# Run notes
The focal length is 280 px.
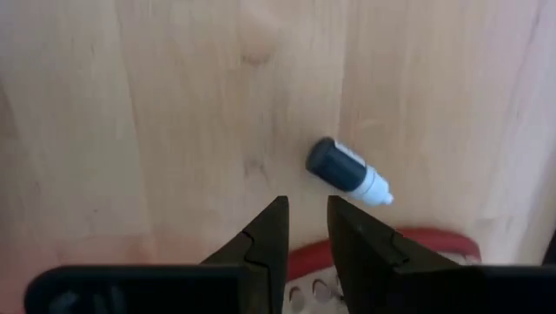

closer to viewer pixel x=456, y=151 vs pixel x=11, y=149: pixel x=11, y=149
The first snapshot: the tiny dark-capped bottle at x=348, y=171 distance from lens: 12.8 cm
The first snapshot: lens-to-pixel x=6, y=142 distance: 11.6 cm
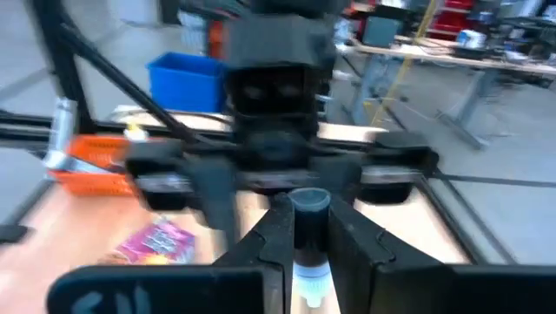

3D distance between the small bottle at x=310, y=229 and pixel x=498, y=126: 368.0 cm
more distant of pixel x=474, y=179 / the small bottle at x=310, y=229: pixel x=474, y=179
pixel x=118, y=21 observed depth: 416.5 cm
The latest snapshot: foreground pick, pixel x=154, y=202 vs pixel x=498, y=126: pixel x=154, y=202
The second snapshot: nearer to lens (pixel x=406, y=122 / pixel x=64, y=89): pixel x=64, y=89
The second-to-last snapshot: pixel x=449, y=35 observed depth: 13.1 cm
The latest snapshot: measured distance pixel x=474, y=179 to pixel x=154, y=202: 249.4 cm
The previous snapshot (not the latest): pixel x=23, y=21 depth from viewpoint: 10.4 cm
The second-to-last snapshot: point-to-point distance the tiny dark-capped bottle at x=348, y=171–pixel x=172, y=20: 9.7 cm
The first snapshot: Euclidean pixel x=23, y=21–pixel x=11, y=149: 5.2 cm
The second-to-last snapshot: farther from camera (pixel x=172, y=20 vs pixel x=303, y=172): pixel x=303, y=172
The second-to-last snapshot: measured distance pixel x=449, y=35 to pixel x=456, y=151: 6.1 cm
